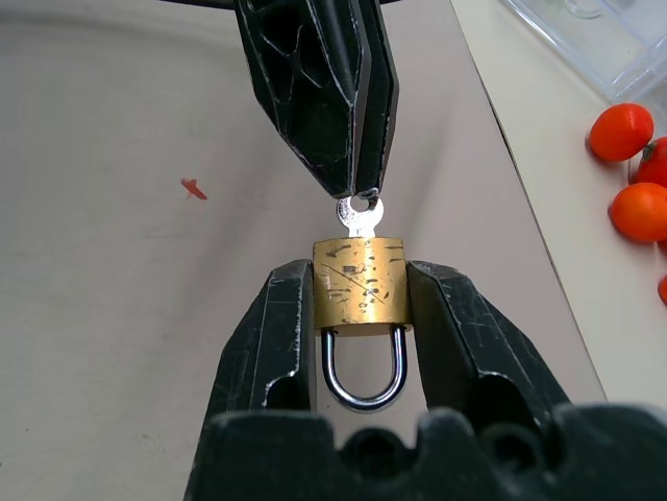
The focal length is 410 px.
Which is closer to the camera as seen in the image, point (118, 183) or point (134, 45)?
point (118, 183)

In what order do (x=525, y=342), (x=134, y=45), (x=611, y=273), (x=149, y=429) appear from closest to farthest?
(x=525, y=342), (x=149, y=429), (x=134, y=45), (x=611, y=273)

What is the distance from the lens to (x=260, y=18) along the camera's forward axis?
3.43 inches

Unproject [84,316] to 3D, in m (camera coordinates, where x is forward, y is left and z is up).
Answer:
(0.169, 0.101, -0.028)

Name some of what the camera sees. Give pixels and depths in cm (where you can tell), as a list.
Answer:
- key [360,216]: 10.7 cm
- brass padlock [360,285]: 9.4 cm
- silvery shackle [364,374]

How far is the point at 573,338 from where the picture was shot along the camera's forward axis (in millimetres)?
237

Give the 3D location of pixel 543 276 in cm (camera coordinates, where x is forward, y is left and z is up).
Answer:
(25.2, -13.1, -1.7)

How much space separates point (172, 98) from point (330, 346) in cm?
18.6

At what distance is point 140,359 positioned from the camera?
0.552ft

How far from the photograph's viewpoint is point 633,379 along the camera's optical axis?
23.4 centimetres

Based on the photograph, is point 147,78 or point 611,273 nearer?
point 147,78

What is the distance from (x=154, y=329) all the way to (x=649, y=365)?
0.274 meters

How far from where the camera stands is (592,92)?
13.77 inches

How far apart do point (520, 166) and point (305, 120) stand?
0.238 m

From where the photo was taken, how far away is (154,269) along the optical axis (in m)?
0.185

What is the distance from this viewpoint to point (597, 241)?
0.905 feet

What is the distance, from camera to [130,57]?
0.743 ft

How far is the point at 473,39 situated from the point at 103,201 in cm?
30.2
